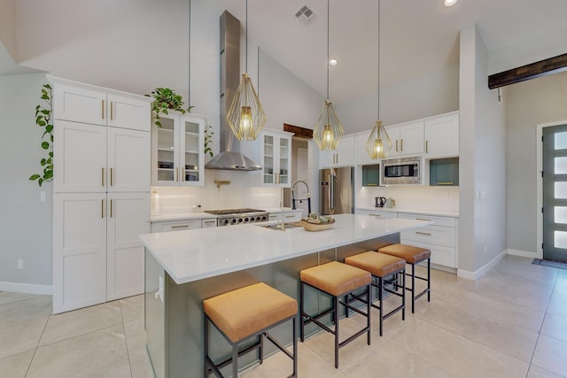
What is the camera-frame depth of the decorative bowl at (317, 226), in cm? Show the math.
Edge pixels: (301, 225), (333, 226)
Physical size across the view: about 30.7 cm
Size in the image = sqrt((333 - 301)^2 + (226 - 225)^2) = 32 px
Focal length: about 250 px
Depth = focal length * physical size / size in the image = 250 * 30.7 / 32 = 239.8 cm
